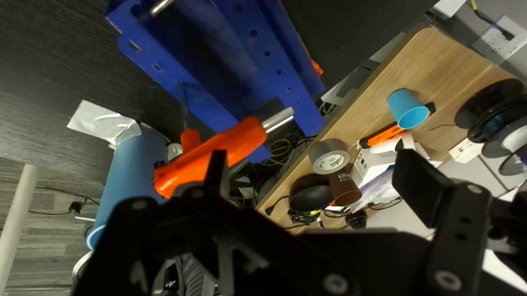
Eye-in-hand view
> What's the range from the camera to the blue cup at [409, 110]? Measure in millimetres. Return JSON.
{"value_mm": 740}
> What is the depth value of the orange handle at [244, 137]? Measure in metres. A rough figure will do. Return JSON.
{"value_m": 0.18}
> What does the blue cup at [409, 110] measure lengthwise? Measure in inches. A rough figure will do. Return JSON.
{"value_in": 4}
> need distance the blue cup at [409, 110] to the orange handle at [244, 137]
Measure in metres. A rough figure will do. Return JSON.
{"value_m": 0.68}
